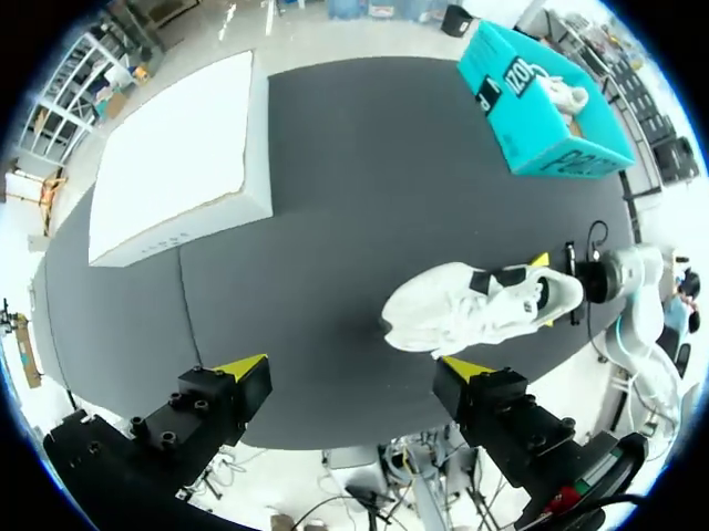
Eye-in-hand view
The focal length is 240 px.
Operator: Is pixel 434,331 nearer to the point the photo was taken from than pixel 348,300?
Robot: yes
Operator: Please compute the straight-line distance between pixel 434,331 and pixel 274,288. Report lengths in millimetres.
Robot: I get 218 mm.
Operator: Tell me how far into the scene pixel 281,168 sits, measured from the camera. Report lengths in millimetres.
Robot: 315 mm or so.
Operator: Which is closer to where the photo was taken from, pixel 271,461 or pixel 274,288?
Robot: Looks like pixel 274,288.
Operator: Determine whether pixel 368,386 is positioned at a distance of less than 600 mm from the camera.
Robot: yes
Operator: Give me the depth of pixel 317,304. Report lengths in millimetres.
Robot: The depth is 315 mm.
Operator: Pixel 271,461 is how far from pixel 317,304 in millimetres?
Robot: About 1478 mm.
